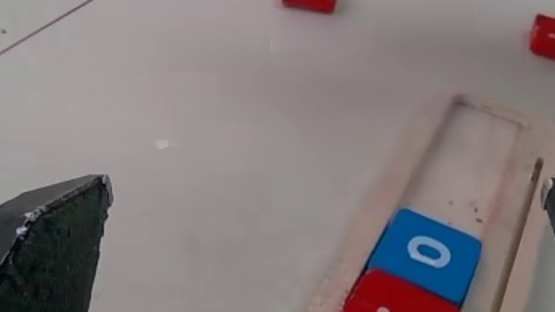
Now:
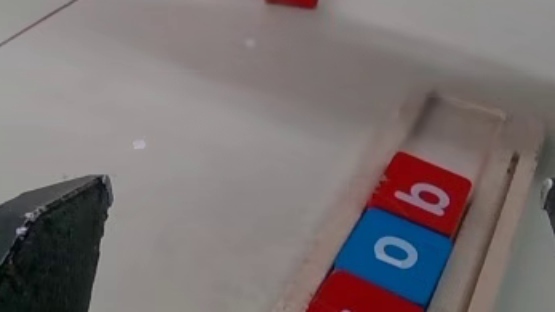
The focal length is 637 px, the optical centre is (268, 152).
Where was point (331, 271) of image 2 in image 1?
[366, 269]
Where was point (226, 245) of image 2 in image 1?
[258, 242]
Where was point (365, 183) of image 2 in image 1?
[394, 185]
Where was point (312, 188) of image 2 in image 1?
[340, 187]
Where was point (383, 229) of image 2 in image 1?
[415, 229]
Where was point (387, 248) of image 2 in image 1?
[421, 248]
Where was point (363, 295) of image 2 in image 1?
[399, 292]
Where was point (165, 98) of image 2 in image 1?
[190, 96]
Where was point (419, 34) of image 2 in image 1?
[436, 40]
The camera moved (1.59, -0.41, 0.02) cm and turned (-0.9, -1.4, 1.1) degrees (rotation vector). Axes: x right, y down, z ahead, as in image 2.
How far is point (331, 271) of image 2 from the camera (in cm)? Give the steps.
Match in image 1: (366, 269)
Lens distortion: small
With the camera's turn undone = (366, 269) rotated by (0.9, 1.4, -1.1) degrees = (384, 257)
Parallax in x = 384 - 331 = 53 px
Pixels from centre = 384 - 268 = 116 px
Depth = (focal length * move right - pixels from centre * move ahead) / parallax = (637 * 1.59 - 116 * 0.02) / 53 = (1012.83 - 2.32) / 53 = 1010.51 / 53 = 19.1 cm
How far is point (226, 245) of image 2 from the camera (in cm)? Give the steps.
Match in image 1: (258, 242)
Lens distortion: small
With the camera's turn undone = (258, 242) rotated by (0.9, 1.4, -1.1) degrees = (275, 232)
Parallax in x = 275 - 226 = 49 px
Pixels from centre = 275 - 268 = 7 px
Depth = (focal length * move right - pixels from centre * move ahead) / parallax = (637 * 1.59 - 7 * 0.02) / 49 = (1012.83 - 0.14) / 49 = 1012.69 / 49 = 20.7 cm
